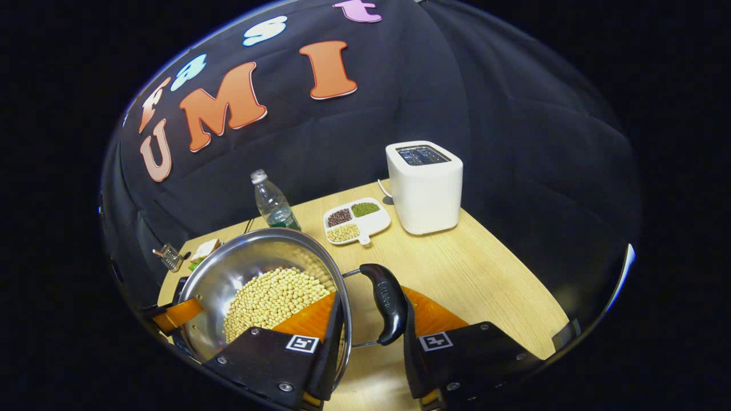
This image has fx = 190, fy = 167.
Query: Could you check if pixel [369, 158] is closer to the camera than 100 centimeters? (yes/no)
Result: yes
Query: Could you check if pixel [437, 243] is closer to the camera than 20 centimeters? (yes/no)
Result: no
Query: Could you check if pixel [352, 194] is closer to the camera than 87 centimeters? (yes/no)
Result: yes
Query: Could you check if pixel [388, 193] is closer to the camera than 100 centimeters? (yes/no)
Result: yes
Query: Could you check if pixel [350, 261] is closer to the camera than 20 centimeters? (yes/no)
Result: no
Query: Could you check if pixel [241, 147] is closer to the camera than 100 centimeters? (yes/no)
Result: yes
